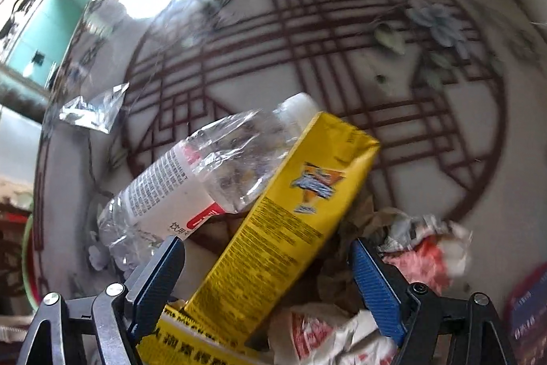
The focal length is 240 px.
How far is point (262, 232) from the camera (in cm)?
11.4
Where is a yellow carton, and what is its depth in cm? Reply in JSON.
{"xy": [303, 203], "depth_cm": 11.4}
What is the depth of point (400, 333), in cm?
5.5
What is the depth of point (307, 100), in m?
0.156
